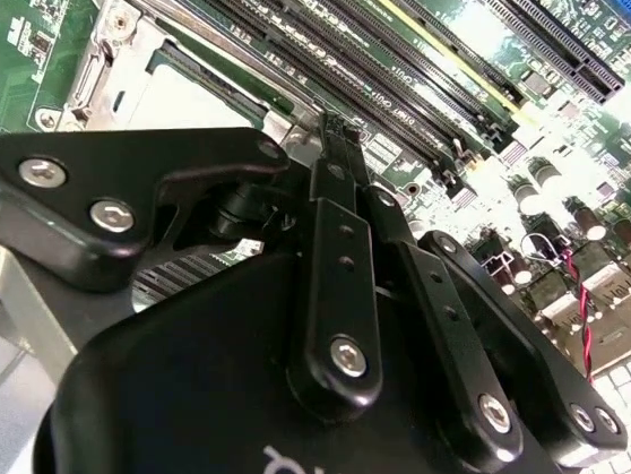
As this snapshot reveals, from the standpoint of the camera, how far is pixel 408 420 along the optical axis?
0.245ft

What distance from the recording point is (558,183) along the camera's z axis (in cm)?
15.6

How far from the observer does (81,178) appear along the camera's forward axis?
0.077m

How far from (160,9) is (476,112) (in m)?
0.108

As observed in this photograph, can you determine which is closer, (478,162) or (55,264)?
(55,264)

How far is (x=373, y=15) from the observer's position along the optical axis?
13.6 centimetres

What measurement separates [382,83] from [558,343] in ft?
0.394

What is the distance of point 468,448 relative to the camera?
0.071 metres

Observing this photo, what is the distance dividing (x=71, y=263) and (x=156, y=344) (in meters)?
0.021

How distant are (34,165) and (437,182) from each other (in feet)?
0.392

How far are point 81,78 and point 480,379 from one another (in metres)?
0.153

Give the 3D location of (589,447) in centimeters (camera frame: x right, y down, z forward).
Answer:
(5.2, 4.0, 8.7)

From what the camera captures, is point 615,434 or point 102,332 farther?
point 615,434

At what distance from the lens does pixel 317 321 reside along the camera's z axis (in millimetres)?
73

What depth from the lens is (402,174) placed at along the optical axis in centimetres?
16.8

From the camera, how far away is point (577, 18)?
13.5 cm

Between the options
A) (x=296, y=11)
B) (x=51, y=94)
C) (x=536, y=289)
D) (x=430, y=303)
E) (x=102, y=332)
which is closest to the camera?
(x=102, y=332)

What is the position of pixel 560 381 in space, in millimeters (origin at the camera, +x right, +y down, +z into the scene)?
(53, 31, 98)

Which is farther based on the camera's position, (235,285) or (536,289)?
(536,289)

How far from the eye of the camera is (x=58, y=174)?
74mm

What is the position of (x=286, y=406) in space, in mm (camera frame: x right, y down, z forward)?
(-4, 25, 65)

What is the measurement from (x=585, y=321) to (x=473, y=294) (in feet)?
0.202

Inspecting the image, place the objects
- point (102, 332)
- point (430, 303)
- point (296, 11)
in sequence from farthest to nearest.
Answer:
point (296, 11)
point (430, 303)
point (102, 332)
